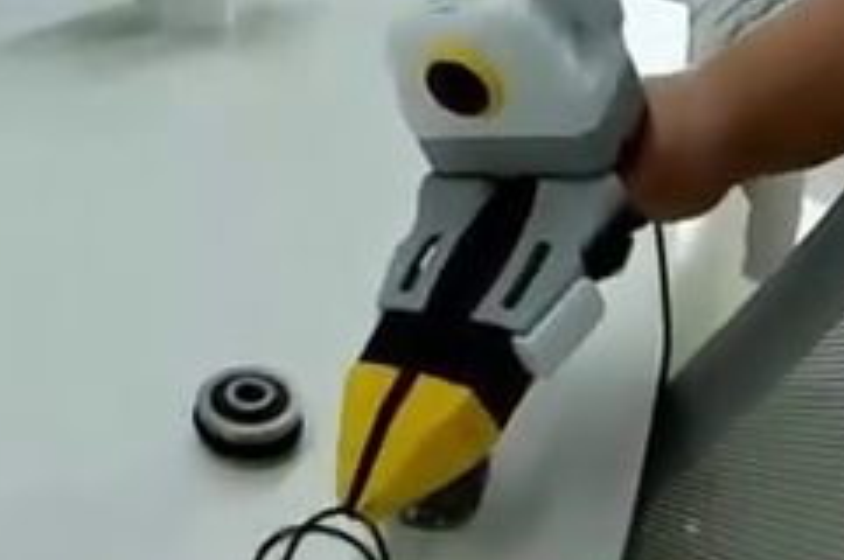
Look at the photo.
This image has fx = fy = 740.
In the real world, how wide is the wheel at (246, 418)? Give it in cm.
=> 4 centimetres, roughly.
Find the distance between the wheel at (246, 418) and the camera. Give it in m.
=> Depth: 0.28 metres.
